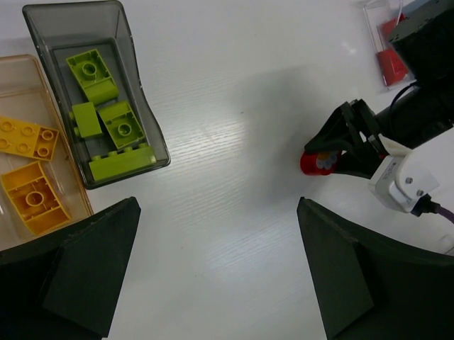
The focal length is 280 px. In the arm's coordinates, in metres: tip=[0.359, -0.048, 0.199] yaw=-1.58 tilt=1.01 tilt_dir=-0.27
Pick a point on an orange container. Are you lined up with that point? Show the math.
Orange container: at (21, 85)
Where the gripper would land if lowered straight down: (160, 200)
Gap right in the image ≈ -0.139 m
Gap up in the image ≈ 0.115 m
Image right, in the arm's axes = (cos(yaw), sin(yaw)) = (cos(-1.58), sin(-1.58)) = (-0.009, -1.000)
Image up, in the arm's axes = (-sin(yaw), cos(yaw)) = (1.000, -0.009)
Move = gap right × image right + gap up × image up = -0.139 × (-0.009, -1.000) + 0.115 × (1.000, -0.009) = (0.116, 0.138) m
New position = tip + move = (0.359, -0.048) + (0.116, 0.138) = (0.475, 0.090) m
Distance to move = √(0.116² + 0.138²) = 0.180 m
Lined up (within 0.02 m)? 0.180 ≥ 0.02, so no
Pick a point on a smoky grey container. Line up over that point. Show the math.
Smoky grey container: at (145, 106)
Where the gripper would land if lowered straight down: (160, 200)
Gap right in the image ≈ -0.024 m
Gap up in the image ≈ 0.096 m
Image right, in the arm's axes = (cos(yaw), sin(yaw)) = (cos(-1.58), sin(-1.58)) = (-0.009, -1.000)
Image up, in the arm's axes = (-sin(yaw), cos(yaw)) = (1.000, -0.009)
Move = gap right × image right + gap up × image up = -0.024 × (-0.009, -1.000) + 0.096 × (1.000, -0.009) = (0.096, 0.023) m
New position = tip + move = (0.359, -0.048) + (0.096, 0.023) = (0.455, -0.025) m
Distance to move = √(0.096² + 0.023²) = 0.099 m
Lined up before the move (within 0.02 m)? 0.099 ≥ 0.02, so no
